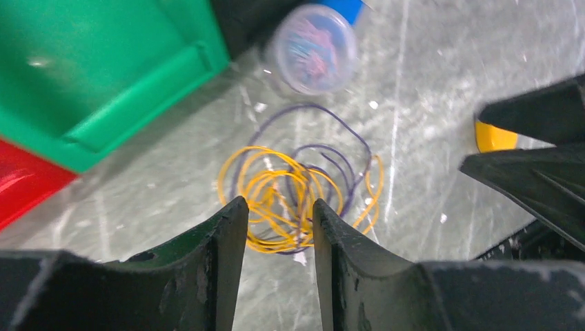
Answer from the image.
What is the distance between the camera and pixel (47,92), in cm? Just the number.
19.3
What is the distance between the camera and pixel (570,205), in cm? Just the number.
15.8
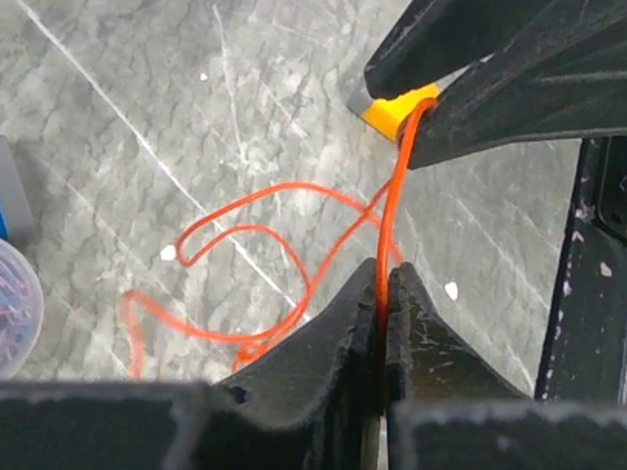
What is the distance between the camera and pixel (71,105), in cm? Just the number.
32.7
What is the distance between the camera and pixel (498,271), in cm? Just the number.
40.1
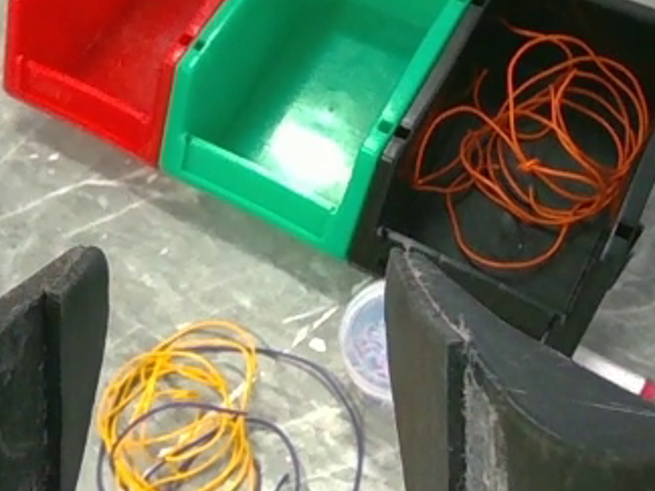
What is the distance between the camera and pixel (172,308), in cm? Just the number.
49.3
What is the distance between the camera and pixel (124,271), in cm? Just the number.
50.5
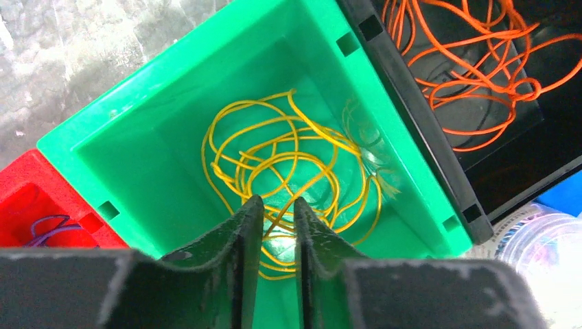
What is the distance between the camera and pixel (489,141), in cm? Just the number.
19.4
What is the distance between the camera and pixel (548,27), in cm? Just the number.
16.0
